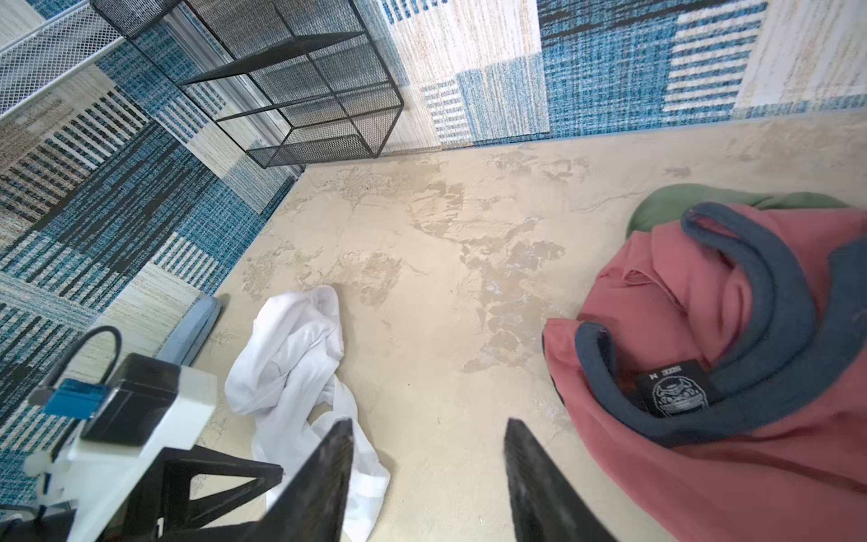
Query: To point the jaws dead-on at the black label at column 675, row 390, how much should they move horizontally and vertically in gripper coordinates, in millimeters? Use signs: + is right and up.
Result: (154, -60)
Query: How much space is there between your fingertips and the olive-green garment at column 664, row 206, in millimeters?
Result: 337
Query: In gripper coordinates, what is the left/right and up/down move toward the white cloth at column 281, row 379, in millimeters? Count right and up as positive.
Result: (-173, -189)
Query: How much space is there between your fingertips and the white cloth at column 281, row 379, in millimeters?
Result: 331
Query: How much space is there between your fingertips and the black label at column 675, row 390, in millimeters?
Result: 181
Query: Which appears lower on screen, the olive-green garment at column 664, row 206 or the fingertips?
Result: the fingertips
